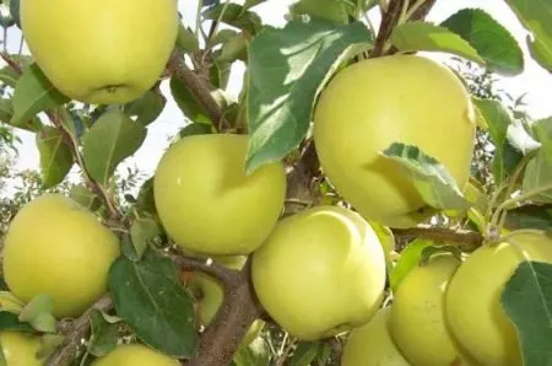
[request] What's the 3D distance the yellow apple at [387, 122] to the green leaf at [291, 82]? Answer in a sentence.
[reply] Measured point to point, the yellow apple at [387, 122] and the green leaf at [291, 82] are 6.2cm apart.
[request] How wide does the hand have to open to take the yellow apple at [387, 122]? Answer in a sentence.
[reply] A grasp on the yellow apple at [387, 122] requires a jaw opening of about 8.0cm.
